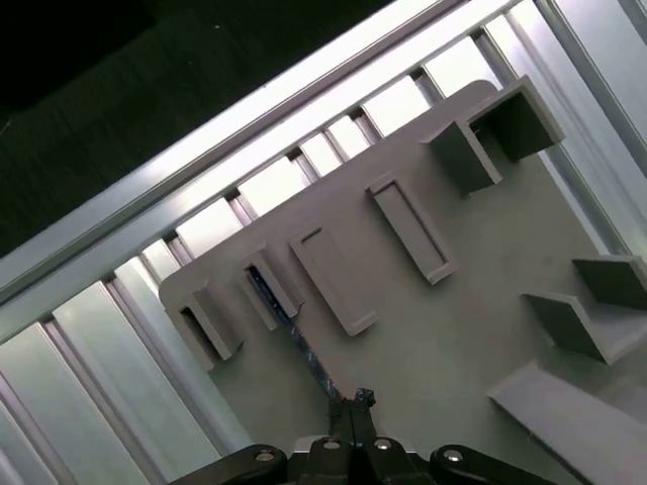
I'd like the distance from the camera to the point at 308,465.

0.102 m.

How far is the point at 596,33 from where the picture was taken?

0.216 m.

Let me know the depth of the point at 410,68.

0.214 m.

